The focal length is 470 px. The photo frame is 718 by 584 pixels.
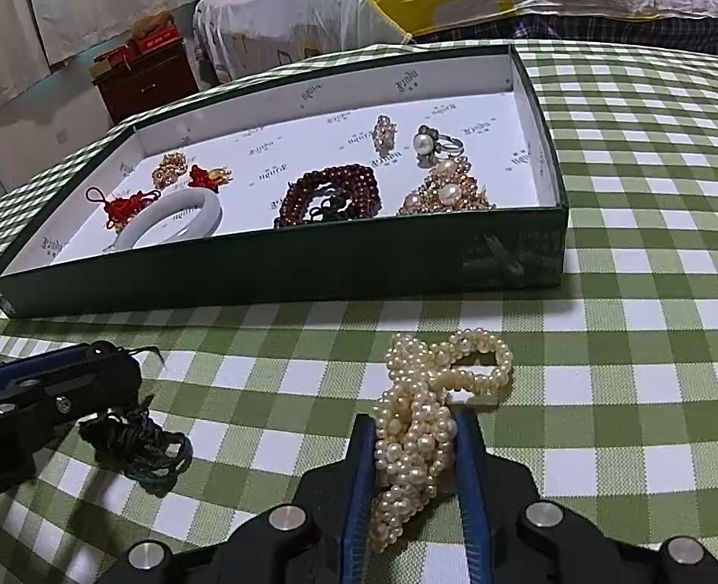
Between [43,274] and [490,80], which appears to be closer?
[43,274]

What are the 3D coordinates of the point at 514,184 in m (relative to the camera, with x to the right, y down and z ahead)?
(0.072, -0.051, 0.207)

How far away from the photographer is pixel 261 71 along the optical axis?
1.128m

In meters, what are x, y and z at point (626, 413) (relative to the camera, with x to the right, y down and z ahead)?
(0.076, 0.035, 0.115)

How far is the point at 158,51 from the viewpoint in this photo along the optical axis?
182.7 cm

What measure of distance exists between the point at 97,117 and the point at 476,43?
239.0 centimetres

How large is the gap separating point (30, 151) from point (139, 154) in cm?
244.0

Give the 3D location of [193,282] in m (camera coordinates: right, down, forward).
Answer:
(-0.070, -0.004, 0.189)

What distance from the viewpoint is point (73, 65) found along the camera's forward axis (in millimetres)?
1910

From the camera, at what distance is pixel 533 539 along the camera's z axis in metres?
0.066

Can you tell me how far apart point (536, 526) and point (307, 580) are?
0.039 m

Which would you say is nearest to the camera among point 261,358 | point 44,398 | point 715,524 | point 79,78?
point 715,524

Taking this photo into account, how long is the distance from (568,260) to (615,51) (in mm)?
410

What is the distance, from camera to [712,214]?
0.164 m

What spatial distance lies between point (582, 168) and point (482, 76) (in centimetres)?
12.4

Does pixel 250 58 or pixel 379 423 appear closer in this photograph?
pixel 379 423

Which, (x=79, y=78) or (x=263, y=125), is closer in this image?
(x=263, y=125)

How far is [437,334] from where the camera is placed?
15.6 centimetres

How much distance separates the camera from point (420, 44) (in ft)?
1.800

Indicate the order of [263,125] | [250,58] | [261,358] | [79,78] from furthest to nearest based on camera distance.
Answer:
1. [79,78]
2. [250,58]
3. [263,125]
4. [261,358]

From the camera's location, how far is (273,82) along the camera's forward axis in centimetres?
33.2

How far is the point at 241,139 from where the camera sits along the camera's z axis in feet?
1.125

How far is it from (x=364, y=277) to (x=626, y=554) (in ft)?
0.415
